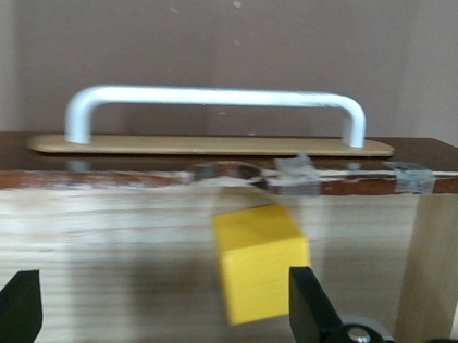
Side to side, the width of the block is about 2.0 inches.
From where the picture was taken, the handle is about 9.1 inches away.
